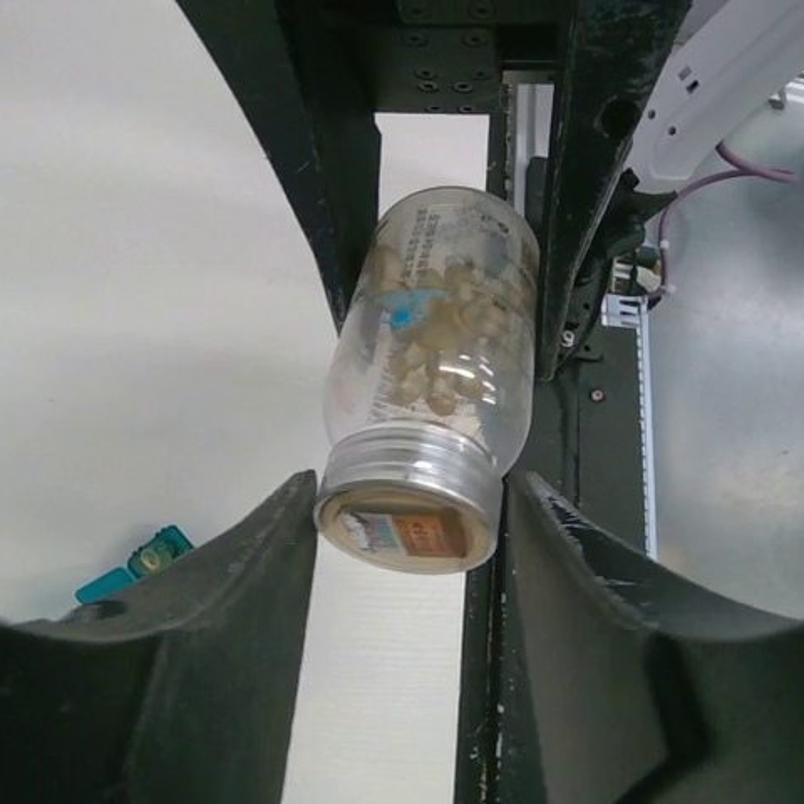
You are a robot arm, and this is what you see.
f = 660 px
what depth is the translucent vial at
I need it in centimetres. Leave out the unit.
14.2
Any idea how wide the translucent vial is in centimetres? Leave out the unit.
4.8
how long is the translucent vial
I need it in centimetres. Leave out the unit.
10.0
